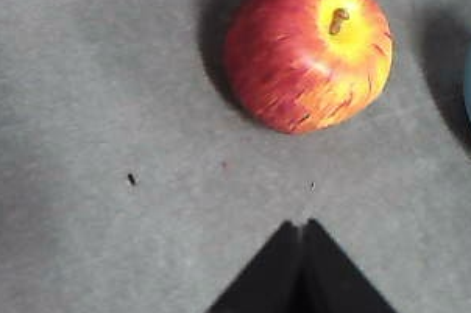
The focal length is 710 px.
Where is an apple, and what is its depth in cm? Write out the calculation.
Pixel: (309, 45)
Edges: (238, 97), (374, 1)
Apparent size = √((374 - 238)² + (97 - 1)²) = 166 px
Actual size ≈ 7.6 cm
Depth = focal length × actual size / apparent size = 710 × 7.6 / 166 = 32.5 cm
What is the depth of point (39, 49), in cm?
29.7
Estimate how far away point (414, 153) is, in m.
0.384
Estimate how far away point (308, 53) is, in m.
0.295
